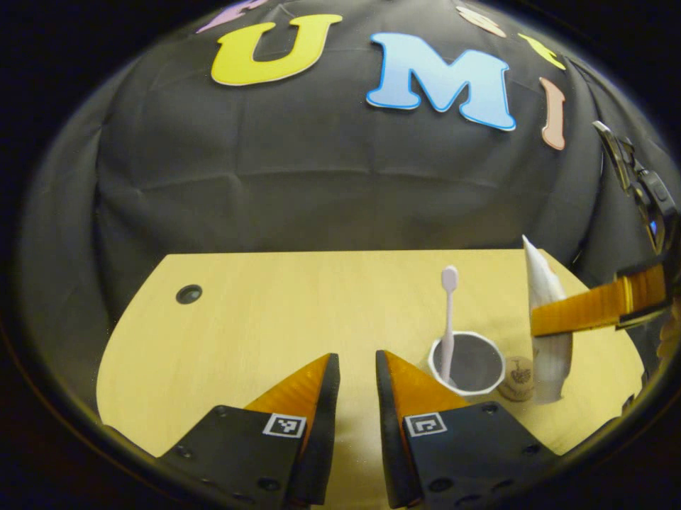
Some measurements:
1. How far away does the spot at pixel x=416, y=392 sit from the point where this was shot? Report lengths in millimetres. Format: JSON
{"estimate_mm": 85}
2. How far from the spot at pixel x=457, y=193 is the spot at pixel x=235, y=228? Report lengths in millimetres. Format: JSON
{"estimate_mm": 517}
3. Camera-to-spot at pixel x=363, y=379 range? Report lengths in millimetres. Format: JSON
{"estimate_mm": 246}
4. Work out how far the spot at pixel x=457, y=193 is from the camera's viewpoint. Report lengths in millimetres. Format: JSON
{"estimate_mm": 441}
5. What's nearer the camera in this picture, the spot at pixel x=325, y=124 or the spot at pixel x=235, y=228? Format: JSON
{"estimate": "spot at pixel x=325, y=124"}
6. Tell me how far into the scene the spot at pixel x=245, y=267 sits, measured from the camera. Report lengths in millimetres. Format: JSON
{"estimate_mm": 449}
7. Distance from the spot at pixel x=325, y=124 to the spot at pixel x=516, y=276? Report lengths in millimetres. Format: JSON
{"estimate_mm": 600}
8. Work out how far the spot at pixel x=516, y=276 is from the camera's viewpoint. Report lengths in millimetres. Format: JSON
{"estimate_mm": 446}
